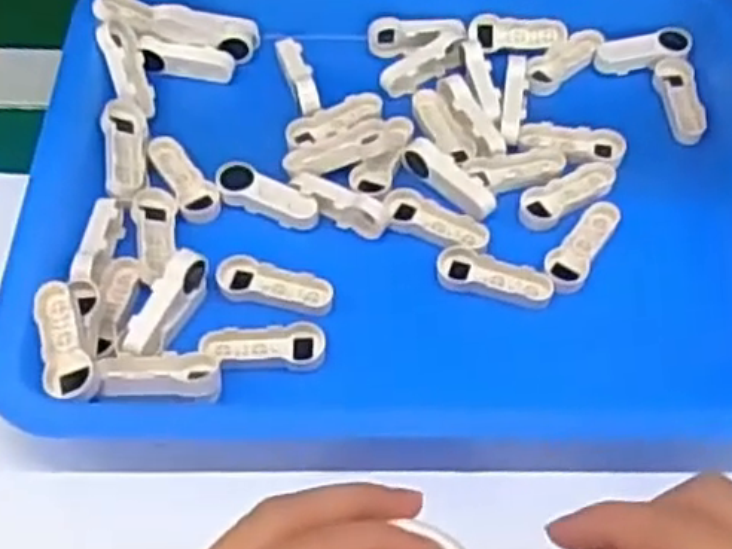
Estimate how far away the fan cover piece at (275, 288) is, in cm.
40.6
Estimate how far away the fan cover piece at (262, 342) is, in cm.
38.7
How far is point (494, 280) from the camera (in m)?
0.406
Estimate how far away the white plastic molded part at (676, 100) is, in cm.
47.3
